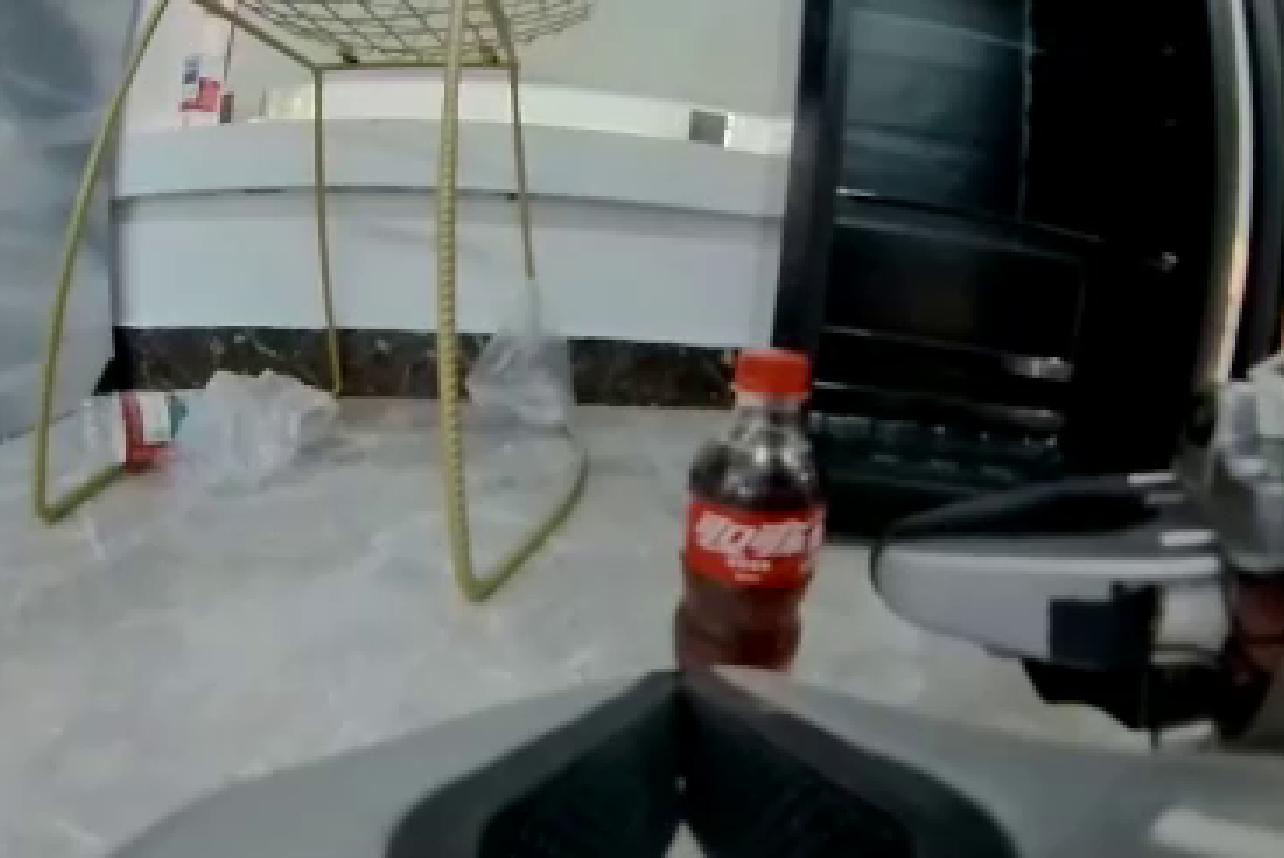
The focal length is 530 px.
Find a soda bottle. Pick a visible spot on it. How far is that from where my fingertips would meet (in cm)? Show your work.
Where the fingertips would meet: pixel (700, 651), depth ~ 11.0 cm
Soda bottle: pixel (757, 499), depth ~ 20.0 cm
Ahead = object depth - fingertip depth = 20.0 - 11.0 = 9.0 cm
Right of the fingertips ~ 2.8 cm
Down from the fingertips ~ -1.8 cm
Total distance = sqrt(ahead**2 + right**2 + down**2) = sqrt(9.0**2 + 2.8**2 + (-1.8)**2) = 9.6 cm
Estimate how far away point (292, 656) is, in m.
0.215
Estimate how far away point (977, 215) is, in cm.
44.5
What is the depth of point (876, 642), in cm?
26.9
